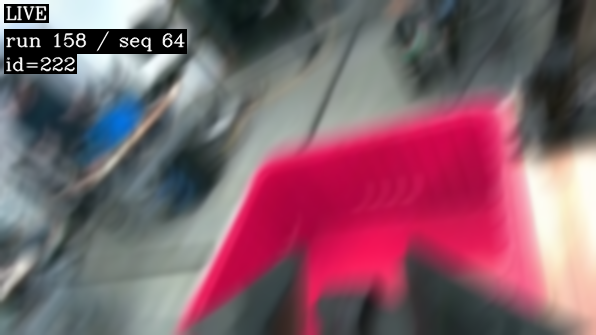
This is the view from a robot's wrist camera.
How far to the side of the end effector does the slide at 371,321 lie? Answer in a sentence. The sideways correction needed to align the end effector with the slide at 371,321 is 0.054 m right.
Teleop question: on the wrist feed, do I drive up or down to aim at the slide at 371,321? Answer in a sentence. From the wrist cam's viewpoint, getting the tool on the slide at 371,321 means going down.
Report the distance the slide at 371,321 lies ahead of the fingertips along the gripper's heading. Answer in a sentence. Projected onto the approach axis, the distance from the fingertips to the slide at 371,321 comes to 0.307 m.
